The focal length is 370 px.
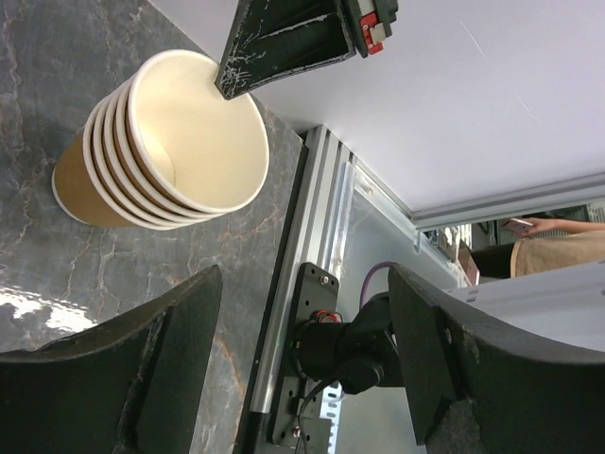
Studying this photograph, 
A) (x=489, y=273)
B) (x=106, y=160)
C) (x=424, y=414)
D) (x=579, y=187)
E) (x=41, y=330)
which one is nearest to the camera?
(x=424, y=414)

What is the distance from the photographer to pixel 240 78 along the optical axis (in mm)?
213

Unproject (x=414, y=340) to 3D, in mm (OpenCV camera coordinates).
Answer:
(32, 34, 113)

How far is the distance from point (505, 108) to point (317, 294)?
328 millimetres

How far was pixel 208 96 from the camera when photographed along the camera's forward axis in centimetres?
22.3

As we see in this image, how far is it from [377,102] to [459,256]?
0.509 metres

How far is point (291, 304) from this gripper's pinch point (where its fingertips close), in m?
0.288

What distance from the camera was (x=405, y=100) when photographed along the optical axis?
0.474 metres

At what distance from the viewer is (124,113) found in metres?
0.174

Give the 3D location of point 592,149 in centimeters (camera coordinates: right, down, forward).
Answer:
(38.4, -10.6, 49.6)

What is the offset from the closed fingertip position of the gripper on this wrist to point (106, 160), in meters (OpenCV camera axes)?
(-0.102, -0.054, 0.040)

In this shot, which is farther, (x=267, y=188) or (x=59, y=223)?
(x=267, y=188)

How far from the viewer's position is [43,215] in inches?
10.31

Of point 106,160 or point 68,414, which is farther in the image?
point 106,160

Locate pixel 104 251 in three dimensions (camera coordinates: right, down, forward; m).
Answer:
(-0.160, 0.018, 0.289)

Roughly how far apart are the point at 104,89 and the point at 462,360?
34.2 cm

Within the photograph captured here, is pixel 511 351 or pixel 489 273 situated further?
pixel 489 273

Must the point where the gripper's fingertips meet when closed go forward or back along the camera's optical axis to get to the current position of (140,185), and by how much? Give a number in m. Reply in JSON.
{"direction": "forward", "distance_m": 0.031}

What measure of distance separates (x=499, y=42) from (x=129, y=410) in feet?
1.475

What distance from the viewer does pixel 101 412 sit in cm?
6.4

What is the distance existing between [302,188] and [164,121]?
0.276 m

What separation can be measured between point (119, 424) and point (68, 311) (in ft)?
0.777

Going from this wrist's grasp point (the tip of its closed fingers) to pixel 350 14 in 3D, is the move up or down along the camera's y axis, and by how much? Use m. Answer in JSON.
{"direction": "up", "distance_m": 0.121}

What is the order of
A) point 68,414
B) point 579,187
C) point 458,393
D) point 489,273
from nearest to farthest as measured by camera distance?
point 68,414 → point 458,393 → point 579,187 → point 489,273

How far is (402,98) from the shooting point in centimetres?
47.4

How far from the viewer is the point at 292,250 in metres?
0.451

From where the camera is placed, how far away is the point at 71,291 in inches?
10.49
